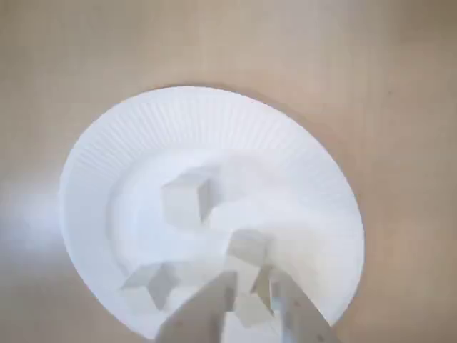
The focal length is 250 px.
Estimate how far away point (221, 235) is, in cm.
16.5
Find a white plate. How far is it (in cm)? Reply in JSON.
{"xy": [295, 196], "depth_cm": 14.4}
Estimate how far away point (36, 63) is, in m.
0.163
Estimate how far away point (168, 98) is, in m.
0.134
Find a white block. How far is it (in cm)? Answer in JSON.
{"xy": [186, 196], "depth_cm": 13.6}
